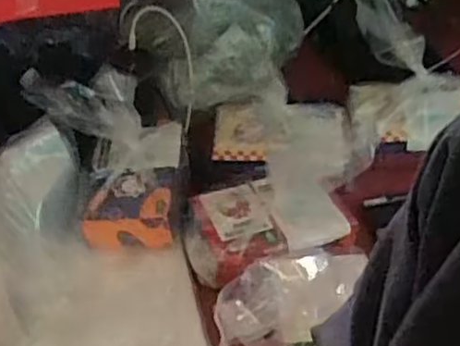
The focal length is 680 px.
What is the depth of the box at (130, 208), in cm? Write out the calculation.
Endpoints: (83, 210), (176, 210)
Physical size ≈ 11.6 cm
Size in pixels = 176 - 83 = 93 px
Depth = focal length * physical size / size in pixels = 680 * 11.6 / 93 = 84.8 cm
